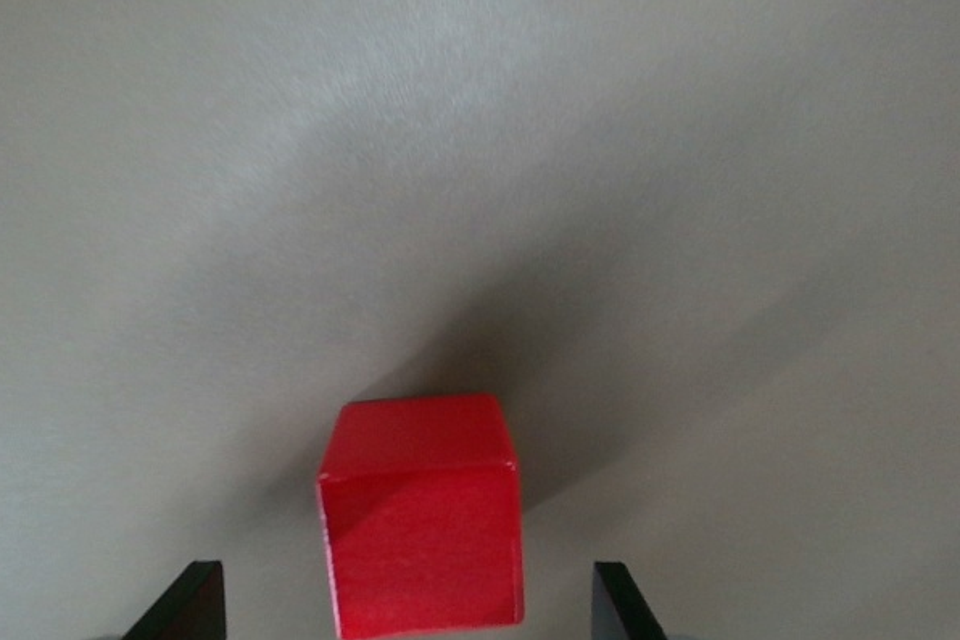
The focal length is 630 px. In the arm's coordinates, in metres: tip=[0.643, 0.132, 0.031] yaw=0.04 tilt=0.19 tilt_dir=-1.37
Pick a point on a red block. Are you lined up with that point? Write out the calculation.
Red block: pixel (421, 539)
Going straight down, the gripper lands at: (410, 576)
Error right in the picture ≈ 0.004 m
Error up in the picture ≈ 0.024 m
Picture right, in the arm's axes = (cos(yaw), sin(yaw)) = (cos(0.04), sin(0.04)) = (0.999, 0.040)
Picture up, in the arm's axes = (-sin(yaw), cos(yaw)) = (-0.040, 0.999)
Move = error right × picture right + error up × picture up = 0.004 × (0.999, 0.040) + 0.024 × (-0.040, 0.999) = (0.003, 0.024) m
Goal = tip + move = (0.643, 0.132) + (0.003, 0.024) = (0.646, 0.156) m
Distance to move = √(0.003² + 0.024²) = 0.024 m
Lined up (within 0.02 m)? 0.024 ≥ 0.02, so no
